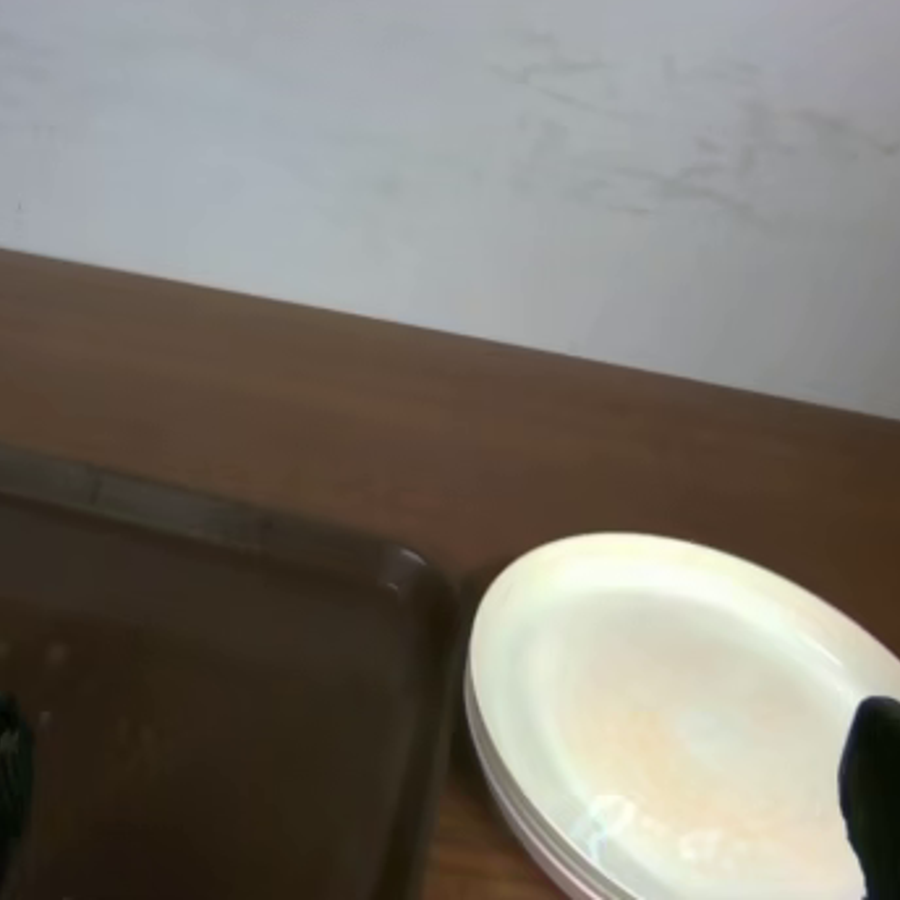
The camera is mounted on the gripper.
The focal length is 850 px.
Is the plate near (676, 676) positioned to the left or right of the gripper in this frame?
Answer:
right
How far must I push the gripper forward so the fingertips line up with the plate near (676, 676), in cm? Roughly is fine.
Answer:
20 cm
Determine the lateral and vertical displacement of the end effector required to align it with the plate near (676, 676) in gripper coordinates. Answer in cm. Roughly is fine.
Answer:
right by 10 cm, down by 17 cm
